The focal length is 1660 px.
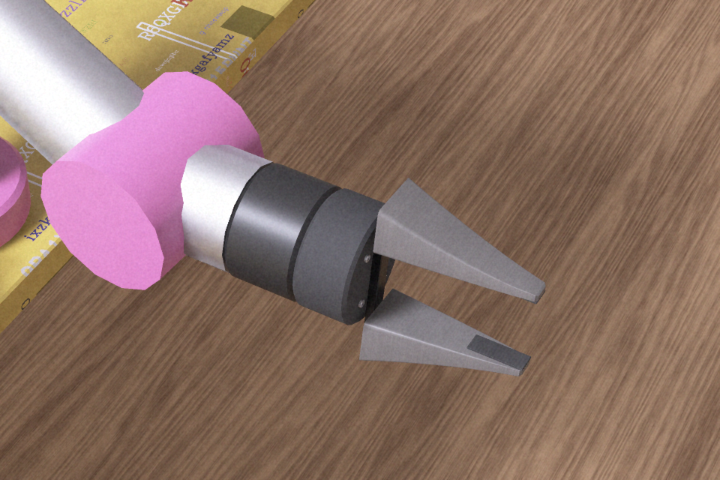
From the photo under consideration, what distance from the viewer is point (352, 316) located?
0.970 m

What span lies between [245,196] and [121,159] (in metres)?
0.075

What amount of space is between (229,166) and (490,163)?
1.467m

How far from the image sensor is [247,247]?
965 millimetres

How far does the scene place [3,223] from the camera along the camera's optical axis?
1204mm

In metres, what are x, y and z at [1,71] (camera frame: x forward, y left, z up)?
(1.013, 0.219, 0.103)

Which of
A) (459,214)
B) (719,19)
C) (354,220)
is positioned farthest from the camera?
(719,19)

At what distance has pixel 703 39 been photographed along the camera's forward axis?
8.691 ft

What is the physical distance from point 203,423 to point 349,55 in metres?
0.767

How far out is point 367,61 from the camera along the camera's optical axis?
259.0 cm

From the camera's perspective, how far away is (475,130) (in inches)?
97.45

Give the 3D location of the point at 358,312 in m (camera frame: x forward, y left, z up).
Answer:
(0.980, 0.001, -0.043)

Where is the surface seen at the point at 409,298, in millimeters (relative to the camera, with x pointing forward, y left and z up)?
(998, -29, -35)

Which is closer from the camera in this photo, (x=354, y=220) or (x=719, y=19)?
(x=354, y=220)

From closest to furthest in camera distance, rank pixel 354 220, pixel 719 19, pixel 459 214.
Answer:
pixel 354 220, pixel 459 214, pixel 719 19

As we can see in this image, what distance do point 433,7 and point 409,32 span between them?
7.8 centimetres

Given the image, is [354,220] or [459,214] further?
[459,214]

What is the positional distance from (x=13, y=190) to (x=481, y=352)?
42.0 cm

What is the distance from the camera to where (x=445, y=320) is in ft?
3.230

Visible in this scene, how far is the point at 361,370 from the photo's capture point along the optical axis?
2.129 meters

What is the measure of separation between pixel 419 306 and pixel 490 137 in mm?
1493

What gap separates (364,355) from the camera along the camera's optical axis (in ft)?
3.248
